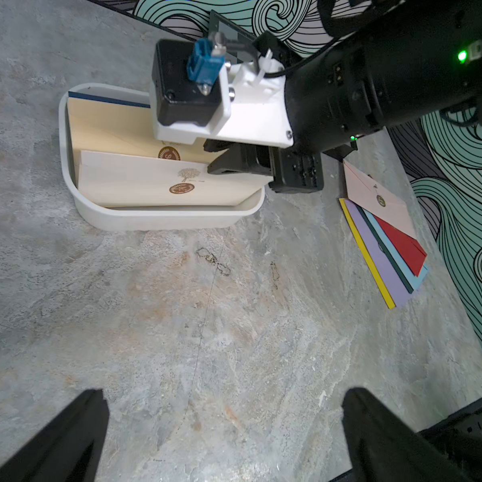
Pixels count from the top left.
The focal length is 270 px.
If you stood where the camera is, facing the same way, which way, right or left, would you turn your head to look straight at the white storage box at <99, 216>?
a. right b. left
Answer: b
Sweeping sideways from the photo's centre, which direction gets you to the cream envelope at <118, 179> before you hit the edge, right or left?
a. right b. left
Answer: b
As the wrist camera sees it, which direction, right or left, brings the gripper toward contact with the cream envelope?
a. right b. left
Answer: b
